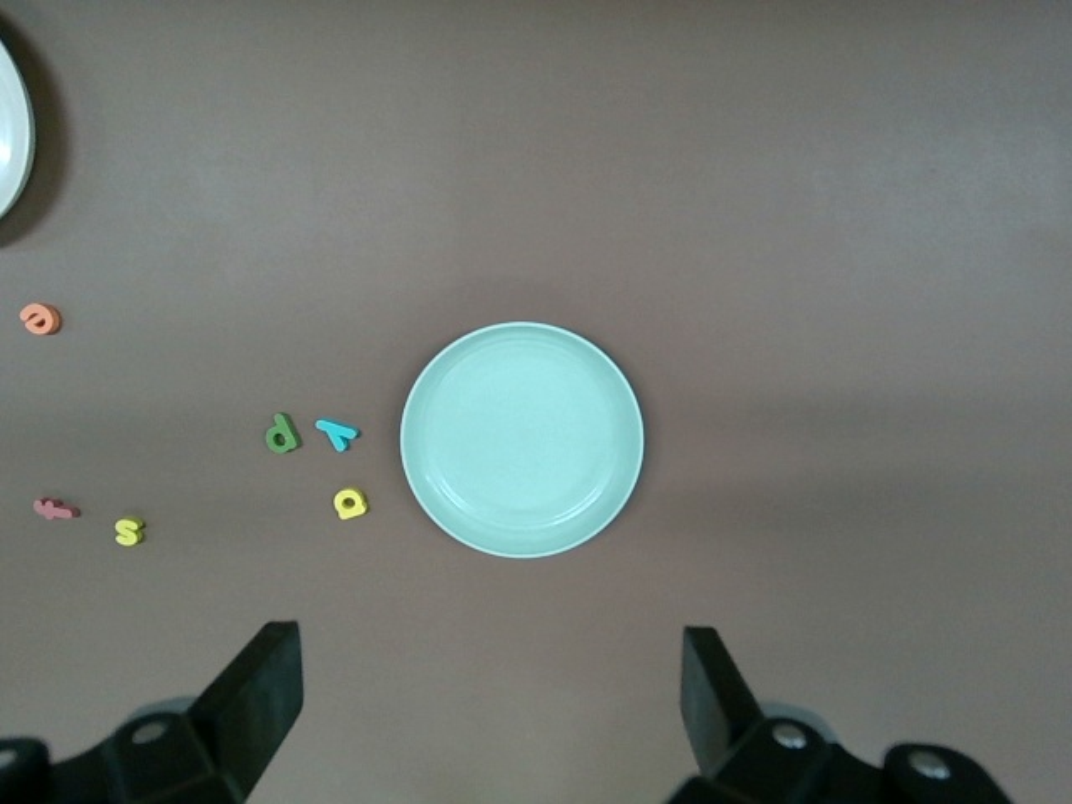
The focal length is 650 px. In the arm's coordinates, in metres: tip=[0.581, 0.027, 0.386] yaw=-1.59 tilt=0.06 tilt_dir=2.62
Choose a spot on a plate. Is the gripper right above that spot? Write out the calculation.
Plate: pixel (523, 426)
Going straight down, the gripper lands at: (535, 398)
Error right in the picture ≈ -0.011 m
Error up in the picture ≈ -0.024 m
Picture right, in the arm's axes = (cos(yaw), sin(yaw)) = (cos(-1.59), sin(-1.59)) = (-0.019, -1.000)
Picture up, in the arm's axes = (-sin(yaw), cos(yaw)) = (1.000, -0.019)
Move = error right * picture right + error up * picture up = -0.011 * (-0.019, -1.000) + (-0.024) * (1.000, -0.019) = (-0.024, 0.011) m
Goal = tip + move = (0.581, 0.027) + (-0.024, 0.011) = (0.557, 0.038) m
Distance to move = sqrt((-0.024)^2 + 0.011^2) = 0.026 m
Lined up (within 0.02 m)? 0.026 >= 0.02, so no
